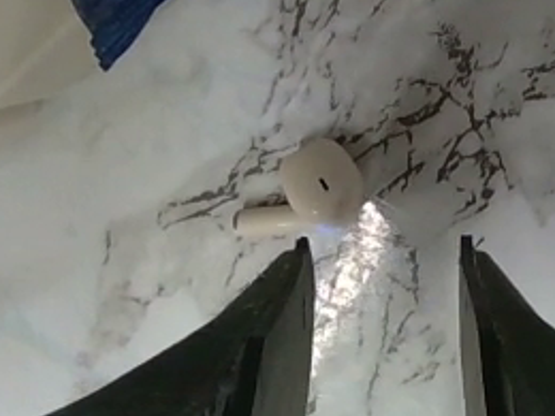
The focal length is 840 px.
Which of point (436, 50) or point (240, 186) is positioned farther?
point (240, 186)

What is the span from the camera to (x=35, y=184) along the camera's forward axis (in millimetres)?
203

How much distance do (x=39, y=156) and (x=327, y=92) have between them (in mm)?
71

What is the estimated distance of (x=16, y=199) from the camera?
206 millimetres

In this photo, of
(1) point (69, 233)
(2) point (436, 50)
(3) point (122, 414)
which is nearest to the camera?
(3) point (122, 414)

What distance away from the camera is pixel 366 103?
6.63 inches

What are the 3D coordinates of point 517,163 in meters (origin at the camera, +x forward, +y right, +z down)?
(0.161, 0.047, -0.009)

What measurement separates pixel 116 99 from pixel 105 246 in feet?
0.115

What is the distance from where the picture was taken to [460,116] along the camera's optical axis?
6.38 inches

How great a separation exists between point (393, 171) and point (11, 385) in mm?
116

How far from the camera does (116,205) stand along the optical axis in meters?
0.197

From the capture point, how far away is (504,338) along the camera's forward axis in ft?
0.330

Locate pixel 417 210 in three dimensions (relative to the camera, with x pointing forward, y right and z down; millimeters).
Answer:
(172, 29, 0)

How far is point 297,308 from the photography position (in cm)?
13.5

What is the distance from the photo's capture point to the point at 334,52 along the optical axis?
0.167m

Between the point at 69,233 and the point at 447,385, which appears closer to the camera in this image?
the point at 447,385

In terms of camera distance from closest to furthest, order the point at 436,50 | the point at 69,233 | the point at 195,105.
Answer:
the point at 436,50 → the point at 195,105 → the point at 69,233

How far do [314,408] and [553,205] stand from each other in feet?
0.242

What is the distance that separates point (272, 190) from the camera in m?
0.182

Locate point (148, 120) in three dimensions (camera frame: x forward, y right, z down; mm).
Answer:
(187, -27, -19)

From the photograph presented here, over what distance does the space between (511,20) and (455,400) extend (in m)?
0.083

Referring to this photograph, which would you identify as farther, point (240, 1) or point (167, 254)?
point (167, 254)

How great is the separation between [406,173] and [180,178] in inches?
1.99
